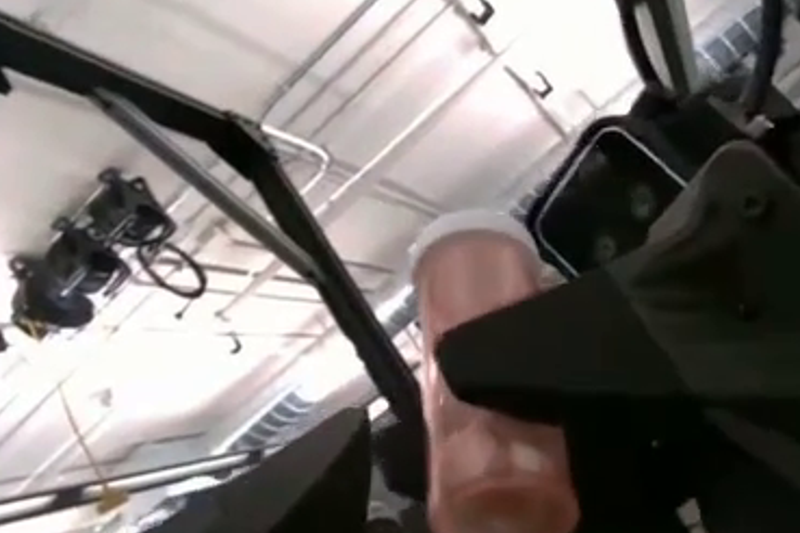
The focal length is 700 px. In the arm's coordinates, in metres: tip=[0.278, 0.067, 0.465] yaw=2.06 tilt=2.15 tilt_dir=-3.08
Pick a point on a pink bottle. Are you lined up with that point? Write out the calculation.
Pink bottle: pixel (504, 501)
Spot straight below the gripper: (528, 432)
Offset right in the picture ≈ -0.008 m
Offset up in the picture ≈ 0.002 m
Picture right, in the arm's axes = (cos(yaw), sin(yaw)) = (cos(2.06), sin(2.06)) = (-0.470, 0.883)
Picture up, in the arm's axes = (-sin(yaw), cos(yaw)) = (-0.883, -0.470)
Move = offset right × picture right + offset up × picture up = -0.008 × (-0.470, 0.883) + 0.002 × (-0.883, -0.470) = (0.002, -0.008) m
Goal = tip + move = (0.278, 0.067) + (0.002, -0.008) = (0.280, 0.059) m
Length of the move = √(0.002² + (-0.008)²) = 0.008 m
Lined up (within 0.02 m)? 0.008 < 0.02, so yes
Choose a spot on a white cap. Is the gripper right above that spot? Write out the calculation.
White cap: pixel (465, 224)
Spot straight below the gripper: (528, 432)
Offset right in the picture ≈ 0.016 m, after correcting for the viewing angle (in raw pixels, the point is left of the landing spot)
Offset up in the picture ≈ 0.013 m
Picture right, in the arm's axes = (cos(yaw), sin(yaw)) = (cos(2.06), sin(2.06)) = (-0.470, 0.883)
Picture up, in the arm's axes = (-sin(yaw), cos(yaw)) = (-0.883, -0.470)
Move = offset right × picture right + offset up × picture up = 0.016 × (-0.470, 0.883) + 0.013 × (-0.883, -0.470) = (-0.019, 0.008) m
Goal = tip + move = (0.278, 0.067) + (-0.019, 0.008) = (0.259, 0.075) m
Length of the move = √((-0.019)² + 0.008²) = 0.021 m
Lined up (within 0.02 m)? 0.021 ≥ 0.02, so no
